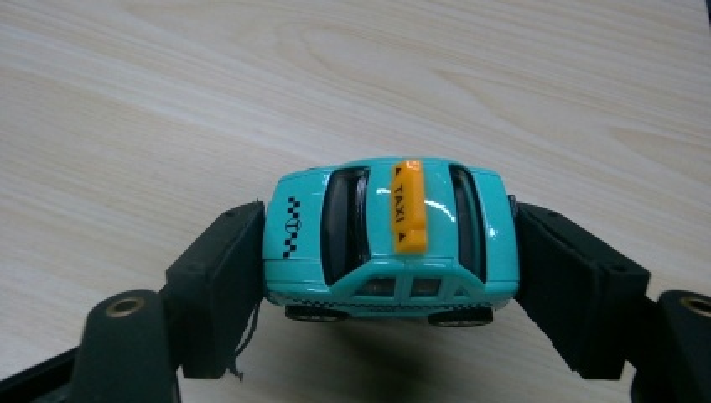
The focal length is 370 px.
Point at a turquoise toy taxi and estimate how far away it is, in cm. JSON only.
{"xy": [389, 244], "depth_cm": 7.0}
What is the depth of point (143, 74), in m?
0.165
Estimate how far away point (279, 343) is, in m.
0.121
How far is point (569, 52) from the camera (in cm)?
19.2
